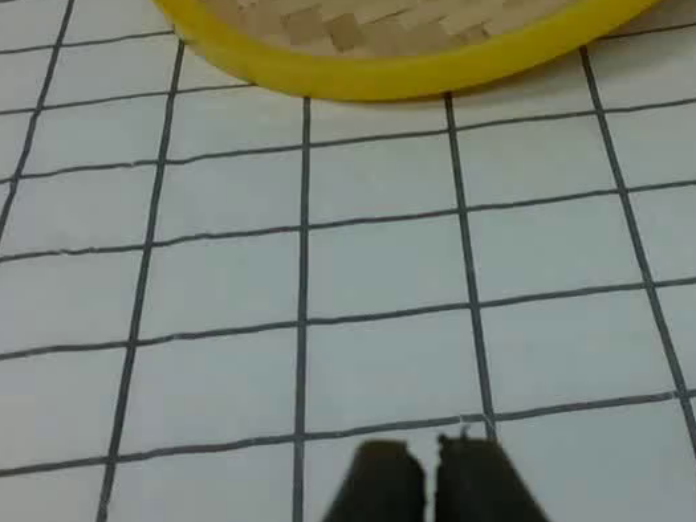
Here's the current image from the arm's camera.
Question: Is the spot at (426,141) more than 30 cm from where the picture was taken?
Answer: yes

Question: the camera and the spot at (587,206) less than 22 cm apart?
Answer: no

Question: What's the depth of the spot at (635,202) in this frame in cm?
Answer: Estimated at 33.6 cm.

